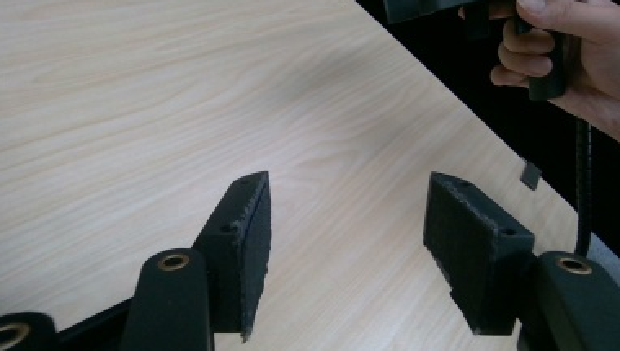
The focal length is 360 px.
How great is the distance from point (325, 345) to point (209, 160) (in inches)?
6.39

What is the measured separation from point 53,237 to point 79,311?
0.160 ft

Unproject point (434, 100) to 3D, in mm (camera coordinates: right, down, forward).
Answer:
(158, -95, 446)

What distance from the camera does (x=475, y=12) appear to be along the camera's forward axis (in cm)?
26.2

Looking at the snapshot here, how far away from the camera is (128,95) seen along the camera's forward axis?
289 mm

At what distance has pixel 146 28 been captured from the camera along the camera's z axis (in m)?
0.34

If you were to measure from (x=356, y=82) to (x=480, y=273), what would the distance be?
0.36 metres

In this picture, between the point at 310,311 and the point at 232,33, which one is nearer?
the point at 310,311

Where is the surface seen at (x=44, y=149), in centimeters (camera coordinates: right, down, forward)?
(-18.0, -1.8, 24.3)

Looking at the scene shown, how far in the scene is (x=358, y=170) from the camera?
0.34 meters

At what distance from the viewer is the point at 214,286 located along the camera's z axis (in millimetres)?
72

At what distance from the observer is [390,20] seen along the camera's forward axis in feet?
0.91

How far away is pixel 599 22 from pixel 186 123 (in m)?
0.30

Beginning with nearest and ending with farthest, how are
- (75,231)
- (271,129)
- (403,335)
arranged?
(75,231)
(403,335)
(271,129)

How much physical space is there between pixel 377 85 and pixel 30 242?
353mm

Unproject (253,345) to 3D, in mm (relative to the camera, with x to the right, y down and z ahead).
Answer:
(-36, 107, 223)

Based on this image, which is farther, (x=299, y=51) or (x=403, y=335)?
(x=299, y=51)

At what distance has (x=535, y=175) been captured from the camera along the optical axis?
0.44m

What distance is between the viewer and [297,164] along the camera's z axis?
314 mm

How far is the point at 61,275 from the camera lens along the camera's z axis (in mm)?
208

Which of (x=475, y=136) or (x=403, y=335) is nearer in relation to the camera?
(x=403, y=335)

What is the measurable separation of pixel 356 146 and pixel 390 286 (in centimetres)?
13.9

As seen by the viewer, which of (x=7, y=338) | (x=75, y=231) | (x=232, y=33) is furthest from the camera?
(x=232, y=33)
